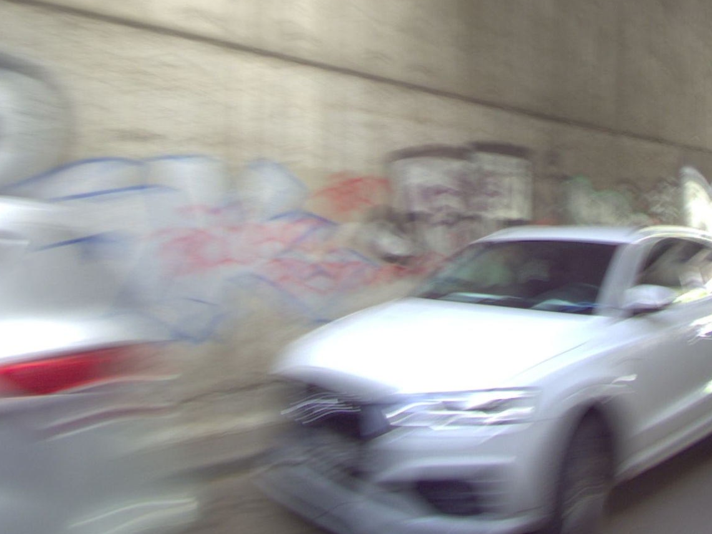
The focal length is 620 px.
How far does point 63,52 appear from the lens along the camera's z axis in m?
3.87

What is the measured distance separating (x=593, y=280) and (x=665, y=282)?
40 centimetres

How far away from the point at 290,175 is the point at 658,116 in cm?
580

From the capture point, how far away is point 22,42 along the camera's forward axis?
12.3 feet

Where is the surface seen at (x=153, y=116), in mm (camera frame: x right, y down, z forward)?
(-1330, -963, 4203)

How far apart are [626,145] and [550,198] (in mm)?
1765

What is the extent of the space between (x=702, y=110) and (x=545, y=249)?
6744 millimetres

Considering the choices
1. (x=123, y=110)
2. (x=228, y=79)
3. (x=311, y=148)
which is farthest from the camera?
(x=311, y=148)

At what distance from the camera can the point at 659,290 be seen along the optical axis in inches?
130

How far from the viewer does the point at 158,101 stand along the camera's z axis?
4.19 m

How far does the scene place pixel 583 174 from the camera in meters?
7.04

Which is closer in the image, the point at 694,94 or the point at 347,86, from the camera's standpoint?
the point at 347,86

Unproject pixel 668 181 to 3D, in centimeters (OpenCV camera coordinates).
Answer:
(437, -115, 825)

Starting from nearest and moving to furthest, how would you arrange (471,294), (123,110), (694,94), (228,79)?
(471,294), (123,110), (228,79), (694,94)

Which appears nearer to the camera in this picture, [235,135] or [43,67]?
[43,67]

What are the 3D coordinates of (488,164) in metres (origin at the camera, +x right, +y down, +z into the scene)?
(1.34, -0.99, 6.10)

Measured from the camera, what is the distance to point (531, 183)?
6495mm

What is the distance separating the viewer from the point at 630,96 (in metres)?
7.62

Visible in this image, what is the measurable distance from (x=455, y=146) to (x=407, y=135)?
2.02 feet

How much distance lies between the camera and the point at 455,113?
19.0 ft

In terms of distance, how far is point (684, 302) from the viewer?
12.0ft

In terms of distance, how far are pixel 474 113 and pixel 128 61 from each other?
10.5ft
